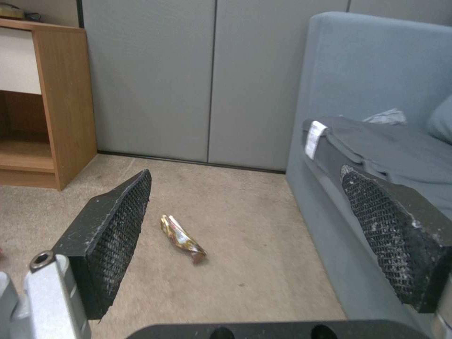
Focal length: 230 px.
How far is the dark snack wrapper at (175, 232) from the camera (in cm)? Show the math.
Real size ≈ 17.4 cm
Edges: (161, 217), (201, 260)
Size in the image = sqrt((201 - 161)^2 + (260 - 217)^2) = 59 px
Distance = focal length * real size / size in the image = 230 * 17.4 / 59 = 67.8 cm
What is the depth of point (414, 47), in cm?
71.9
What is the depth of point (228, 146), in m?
1.11
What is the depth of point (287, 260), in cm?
72.0
